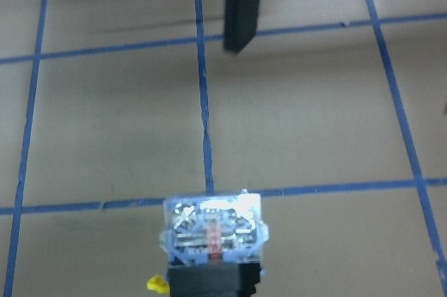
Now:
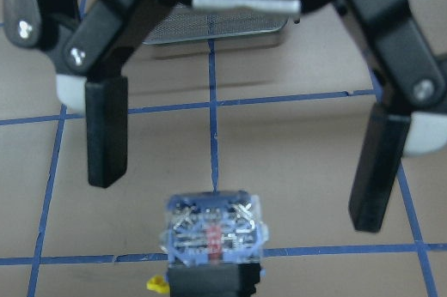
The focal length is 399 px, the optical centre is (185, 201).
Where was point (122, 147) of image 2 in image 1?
moved
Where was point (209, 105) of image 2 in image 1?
[196, 40]
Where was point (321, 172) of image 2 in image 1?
[317, 108]
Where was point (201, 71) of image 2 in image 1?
[187, 3]
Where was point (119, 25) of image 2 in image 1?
moved
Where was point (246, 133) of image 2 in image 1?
[237, 69]
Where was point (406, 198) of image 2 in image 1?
[404, 131]
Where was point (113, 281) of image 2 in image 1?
[101, 229]
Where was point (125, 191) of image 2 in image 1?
[109, 135]
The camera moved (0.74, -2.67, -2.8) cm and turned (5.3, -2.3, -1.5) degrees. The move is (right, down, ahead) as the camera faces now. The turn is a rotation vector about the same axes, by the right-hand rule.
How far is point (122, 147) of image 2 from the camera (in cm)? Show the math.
In image 1: it moved, so can't triangulate
Depth by eye ≈ 16.0 cm
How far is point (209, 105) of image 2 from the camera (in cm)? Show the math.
In image 1: (196, 40)
Lens distortion: small
Corrected for the turn = (196, 40) rotated by (-5.3, 2.3, 1.5) degrees = (215, 82)
Parallax in y = 82 − 105 = -23 px
Pixels from centre = 82 − 201 = -119 px
Depth = (focal length × move down − pixels from centre × move ahead) / parallax = (399 × (-2.67) − (-119) × (-2.8)) / (-23) = (-1065.33 − 333.2) / (-23) = -1398.53 / (-23) = 60.8 cm
